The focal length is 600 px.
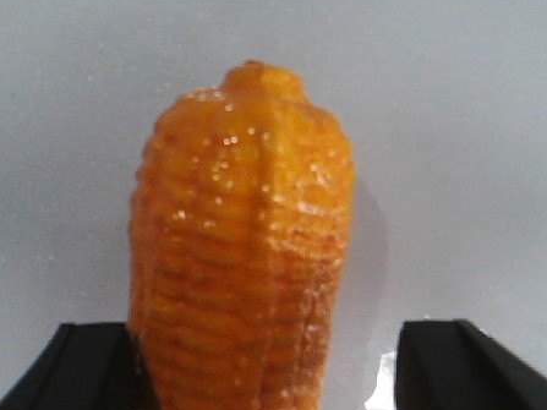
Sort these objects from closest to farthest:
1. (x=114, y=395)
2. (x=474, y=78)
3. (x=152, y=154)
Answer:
(x=114, y=395) → (x=152, y=154) → (x=474, y=78)

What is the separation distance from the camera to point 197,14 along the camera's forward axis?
15.3 centimetres

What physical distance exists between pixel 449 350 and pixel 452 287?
58 millimetres

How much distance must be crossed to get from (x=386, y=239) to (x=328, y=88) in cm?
4.1

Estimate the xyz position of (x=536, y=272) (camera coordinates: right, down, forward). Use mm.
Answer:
(66, 17, 154)

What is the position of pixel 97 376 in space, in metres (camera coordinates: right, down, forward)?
(-0.027, 0.027, 0.093)

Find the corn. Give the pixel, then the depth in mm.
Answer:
[235,294], 108 mm

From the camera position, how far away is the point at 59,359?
0.318ft

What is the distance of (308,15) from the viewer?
15.2 centimetres

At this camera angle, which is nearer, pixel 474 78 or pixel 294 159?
pixel 294 159

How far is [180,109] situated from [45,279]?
0.241ft

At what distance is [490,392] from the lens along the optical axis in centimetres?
9.1

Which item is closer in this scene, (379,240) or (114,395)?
(114,395)

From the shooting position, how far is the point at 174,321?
11.0 cm

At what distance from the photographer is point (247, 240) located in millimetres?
107

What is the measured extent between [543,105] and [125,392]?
11.7 cm

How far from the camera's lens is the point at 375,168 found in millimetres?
154

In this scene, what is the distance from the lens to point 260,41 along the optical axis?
0.502 ft
